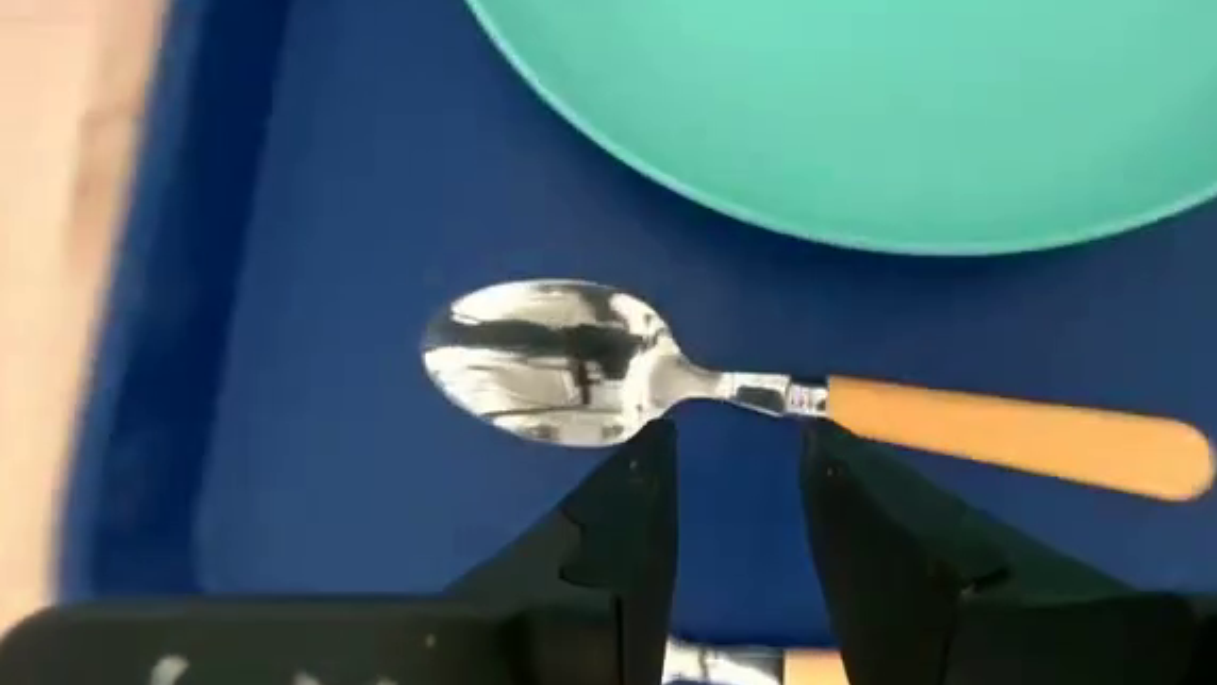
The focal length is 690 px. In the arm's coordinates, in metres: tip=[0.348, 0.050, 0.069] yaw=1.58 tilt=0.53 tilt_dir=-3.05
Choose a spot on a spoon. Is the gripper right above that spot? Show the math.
Spoon: pixel (809, 396)
Where the gripper would land: (740, 457)
Offset right in the image ≈ 0.018 m
Offset up in the image ≈ 0.016 m
Image right, in the arm's axes = (cos(yaw), sin(yaw)) = (cos(1.58), sin(1.58)) = (-0.009, 1.000)
Image up, in the arm's axes = (-sin(yaw), cos(yaw)) = (-1.000, -0.009)
Move = offset right · image right + offset up · image up = 0.018 · (-0.009, 1.000) + 0.016 · (-1.000, -0.009) = (-0.016, 0.018) m
Target = tip + move = (0.348, 0.050) + (-0.016, 0.018) = (0.332, 0.068) m
Length of the move = √((-0.016)² + 0.018²) = 0.024 m
Lined up (within 0.02 m)? 0.024 ≥ 0.02, so no
